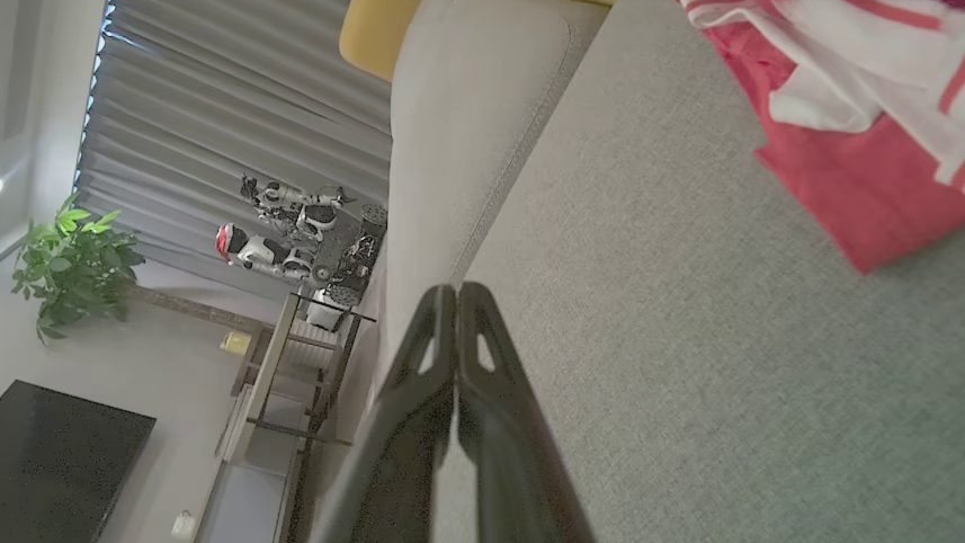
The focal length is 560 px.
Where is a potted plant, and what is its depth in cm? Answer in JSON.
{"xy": [77, 256], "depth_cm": 326.3}
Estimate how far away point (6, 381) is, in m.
2.788
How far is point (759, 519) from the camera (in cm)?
16.2
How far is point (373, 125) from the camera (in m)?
3.863
